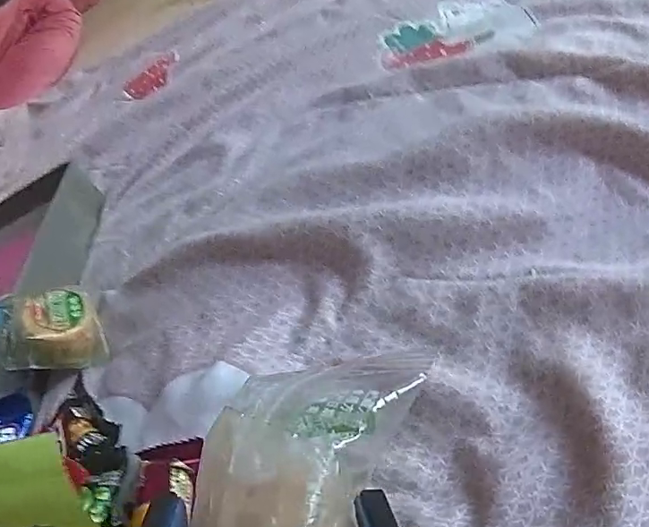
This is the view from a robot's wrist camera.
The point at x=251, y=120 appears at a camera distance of 314 millimetres.
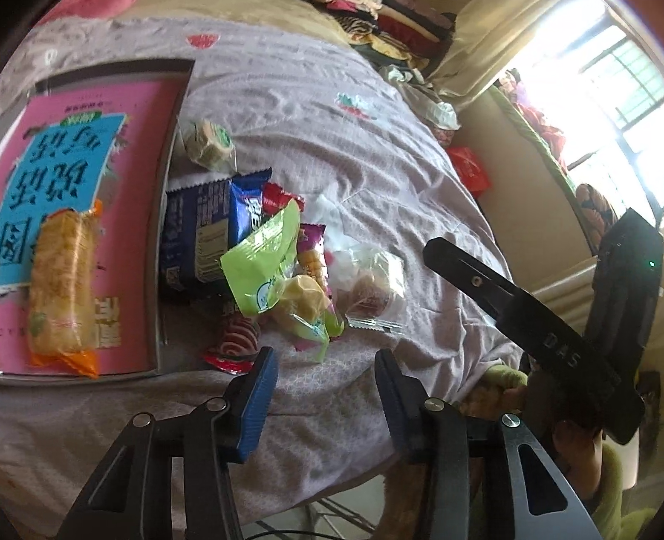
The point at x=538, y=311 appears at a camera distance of 84 millimetres.
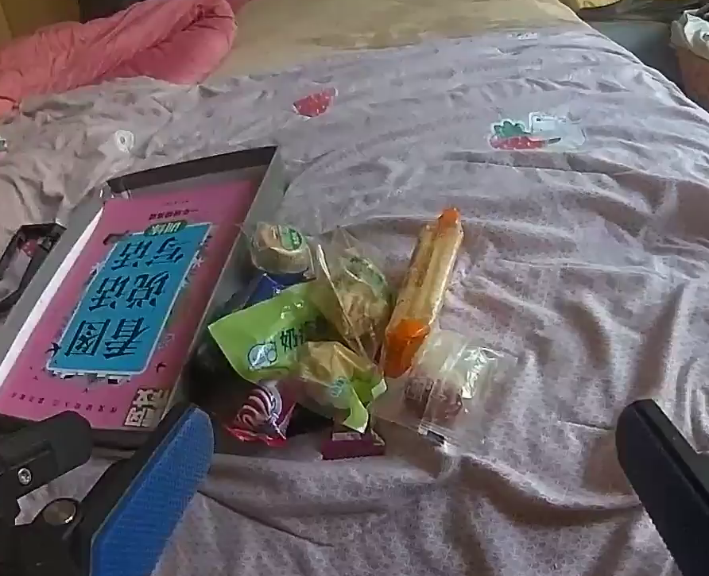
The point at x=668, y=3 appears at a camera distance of 1175 millimetres.
